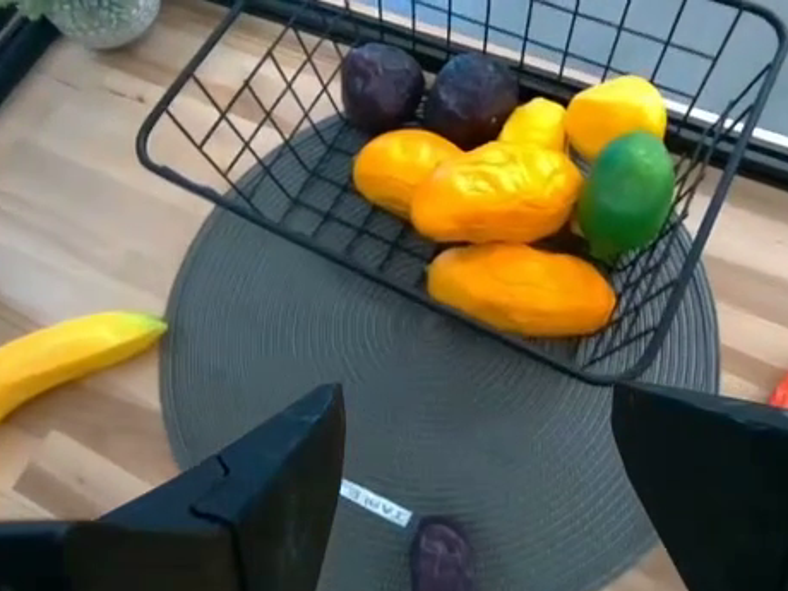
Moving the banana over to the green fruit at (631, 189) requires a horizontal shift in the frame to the right.
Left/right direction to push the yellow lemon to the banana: left.
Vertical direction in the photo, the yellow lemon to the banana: down.
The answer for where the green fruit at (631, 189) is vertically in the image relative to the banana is up.
